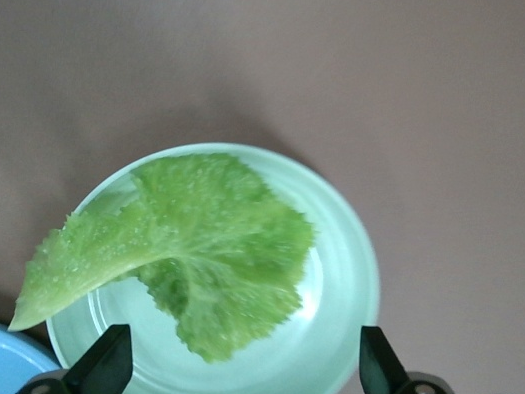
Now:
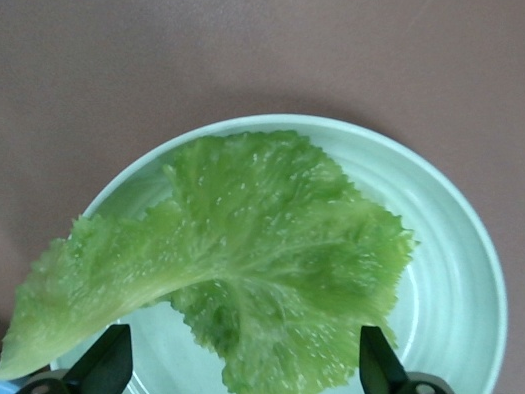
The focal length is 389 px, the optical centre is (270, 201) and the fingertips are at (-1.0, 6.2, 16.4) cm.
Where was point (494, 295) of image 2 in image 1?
[366, 269]
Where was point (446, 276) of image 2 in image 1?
[339, 256]
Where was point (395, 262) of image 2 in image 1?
[302, 246]
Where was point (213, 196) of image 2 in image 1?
[169, 198]
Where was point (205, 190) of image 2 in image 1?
[163, 194]
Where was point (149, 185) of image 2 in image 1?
[122, 191]
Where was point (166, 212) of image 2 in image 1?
[135, 210]
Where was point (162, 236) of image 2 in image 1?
[132, 227]
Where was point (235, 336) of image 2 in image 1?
[185, 301]
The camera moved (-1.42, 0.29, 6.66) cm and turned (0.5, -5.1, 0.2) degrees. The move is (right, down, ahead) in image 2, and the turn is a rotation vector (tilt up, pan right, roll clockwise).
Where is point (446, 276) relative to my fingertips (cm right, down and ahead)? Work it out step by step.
Match in image 1: (339, 256)
Lens distortion: small
Without the rotation = (339, 256) rotated by (-0.5, 5.1, -0.2) degrees = (376, 260)
Disparity in x = 376 - 446 = -70 px
Pixels from centre = 376 - 270 = 106 px
Depth = (focal length * move right - pixels from centre * move ahead) / disparity = (389 * (-1.42) - 106 * 6.66) / (-70) = (-552.38 - 705.96) / (-70) = -1258.34 / (-70) = 18.0 cm
Right of the camera = (x - centre x) * depth / focal length = (446 - 270) * 18.0 / 389 = 8.1 cm
Down from the camera = (y - centre y) * depth / focal length = (276 - 201) * 18.0 / 389 = 3.5 cm
Offset = (right, down, depth) - fingertips = (8.1, 3.5, 18.0) - (-1.0, 6.2, 16.4) = (9.1, -2.7, 1.6) cm
Between the fingers? no
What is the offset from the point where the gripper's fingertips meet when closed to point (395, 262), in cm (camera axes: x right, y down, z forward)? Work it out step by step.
Match in image 1: (302, 246)
Lens distortion: small
Without the rotation = (302, 246) rotated by (-0.5, 5.1, -0.2) degrees = (337, 250)
Disparity in x = 337 - 395 = -58 px
Pixels from centre = 337 - 270 = 67 px
Depth = (focal length * move right - pixels from centre * move ahead) / disparity = (389 * (-1.42) - 67 * 6.66) / (-58) = (-552.38 - 446.22) / (-58) = -998.6 / (-58) = 17.2 cm
Right of the camera = (x - centre x) * depth / focal length = (395 - 270) * 17.2 / 389 = 5.5 cm
Down from the camera = (y - centre y) * depth / focal length = (262 - 201) * 17.2 / 389 = 2.7 cm
Offset = (right, down, depth) - fingertips = (5.5, 2.7, 17.2) - (-1.0, 6.2, 16.4) = (6.5, -3.5, 0.8) cm
Between the fingers? no
